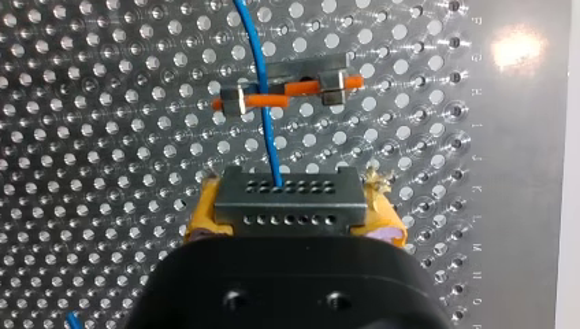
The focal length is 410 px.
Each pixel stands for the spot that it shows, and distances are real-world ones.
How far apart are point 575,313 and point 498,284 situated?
0.054 metres

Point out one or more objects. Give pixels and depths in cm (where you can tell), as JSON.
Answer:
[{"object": "orange bar", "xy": [264, 99], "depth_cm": 10.4}, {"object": "metal connector", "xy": [287, 199]}, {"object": "clip", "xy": [287, 93]}, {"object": "perforated table", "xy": [103, 137], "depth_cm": 30.0}]

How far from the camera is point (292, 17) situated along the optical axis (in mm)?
255

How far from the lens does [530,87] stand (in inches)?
9.53

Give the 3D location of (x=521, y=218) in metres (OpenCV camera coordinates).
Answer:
(0.149, 0.031, 0.262)

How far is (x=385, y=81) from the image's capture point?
25.7 centimetres

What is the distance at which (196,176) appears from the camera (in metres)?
0.295

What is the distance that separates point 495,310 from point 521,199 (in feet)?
0.264

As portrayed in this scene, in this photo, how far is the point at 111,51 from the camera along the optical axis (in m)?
0.282

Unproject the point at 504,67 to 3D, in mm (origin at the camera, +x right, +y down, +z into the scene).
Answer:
(127, -60, 242)

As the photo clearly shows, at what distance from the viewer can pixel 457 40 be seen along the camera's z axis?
0.242m

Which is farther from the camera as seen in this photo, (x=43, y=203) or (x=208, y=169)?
(x=43, y=203)

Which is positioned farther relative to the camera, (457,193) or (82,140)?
(82,140)

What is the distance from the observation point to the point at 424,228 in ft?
0.901

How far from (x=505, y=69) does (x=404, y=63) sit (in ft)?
0.190

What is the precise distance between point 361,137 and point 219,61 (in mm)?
106

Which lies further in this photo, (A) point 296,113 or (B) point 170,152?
(B) point 170,152

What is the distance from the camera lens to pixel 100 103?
0.293 meters
